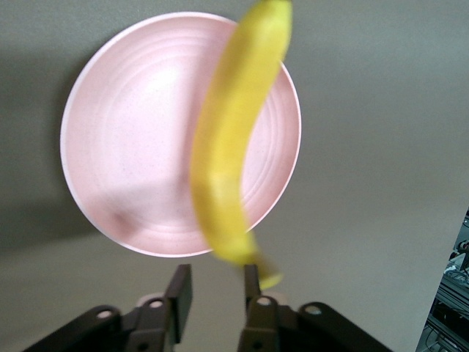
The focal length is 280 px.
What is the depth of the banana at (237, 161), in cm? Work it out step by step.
Actual size ~ 14.8 cm
Edges: (233, 264), (244, 16)
Size in the image = sqrt((244 - 233)**2 + (264 - 16)**2) = 248 px
Depth = focal length * actual size / size in the image = 280 * 14.8 / 248 = 16.7 cm
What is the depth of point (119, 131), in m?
0.21
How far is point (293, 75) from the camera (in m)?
0.27
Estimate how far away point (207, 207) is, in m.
0.18
